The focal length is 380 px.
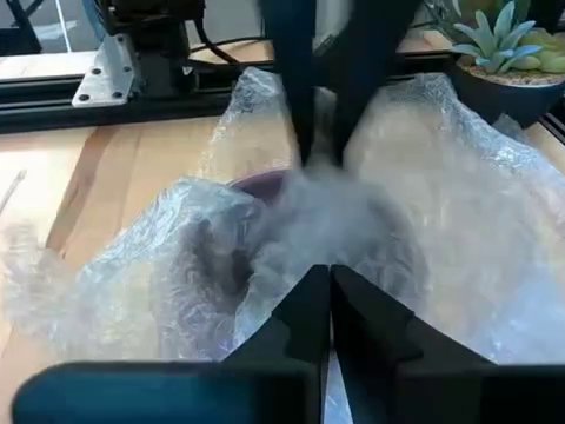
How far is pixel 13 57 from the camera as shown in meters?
0.457

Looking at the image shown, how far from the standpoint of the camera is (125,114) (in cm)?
36.0

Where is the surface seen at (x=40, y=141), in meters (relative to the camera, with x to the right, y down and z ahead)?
(-0.216, -0.063, 0.346)

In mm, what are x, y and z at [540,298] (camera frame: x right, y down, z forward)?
(159, 53, 226)

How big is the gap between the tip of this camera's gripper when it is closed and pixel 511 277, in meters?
0.181

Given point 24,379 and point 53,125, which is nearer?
point 24,379

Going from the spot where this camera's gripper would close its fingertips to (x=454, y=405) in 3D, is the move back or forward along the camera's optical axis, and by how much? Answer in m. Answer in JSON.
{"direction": "back", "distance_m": 0.069}

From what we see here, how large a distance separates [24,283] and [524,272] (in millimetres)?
314

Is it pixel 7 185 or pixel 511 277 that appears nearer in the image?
pixel 511 277

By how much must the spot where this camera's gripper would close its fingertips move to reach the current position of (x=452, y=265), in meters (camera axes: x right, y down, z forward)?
(0.091, 0.013, 0.121)

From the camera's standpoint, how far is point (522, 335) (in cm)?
21.0

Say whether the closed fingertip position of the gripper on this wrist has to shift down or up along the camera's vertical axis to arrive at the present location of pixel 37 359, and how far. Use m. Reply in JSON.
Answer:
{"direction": "down", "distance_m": 0.060}

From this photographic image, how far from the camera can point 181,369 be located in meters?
0.035

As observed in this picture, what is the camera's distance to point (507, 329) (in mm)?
211

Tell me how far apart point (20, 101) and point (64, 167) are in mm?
104

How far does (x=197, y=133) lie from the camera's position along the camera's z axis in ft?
1.160

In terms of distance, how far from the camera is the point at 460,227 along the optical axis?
251 mm

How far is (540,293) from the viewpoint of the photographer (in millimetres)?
228

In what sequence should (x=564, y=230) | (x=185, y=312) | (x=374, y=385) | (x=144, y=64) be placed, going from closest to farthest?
(x=374, y=385) < (x=185, y=312) < (x=564, y=230) < (x=144, y=64)

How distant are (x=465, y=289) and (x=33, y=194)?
31.5cm

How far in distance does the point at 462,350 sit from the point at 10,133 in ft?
1.361

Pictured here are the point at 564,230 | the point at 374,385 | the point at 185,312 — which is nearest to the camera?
the point at 374,385

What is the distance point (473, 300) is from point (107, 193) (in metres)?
0.268

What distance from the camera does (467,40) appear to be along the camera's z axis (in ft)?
1.027

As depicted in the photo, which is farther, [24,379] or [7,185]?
[7,185]

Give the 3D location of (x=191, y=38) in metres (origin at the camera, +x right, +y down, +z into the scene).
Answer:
(-0.097, -0.185, 0.411)
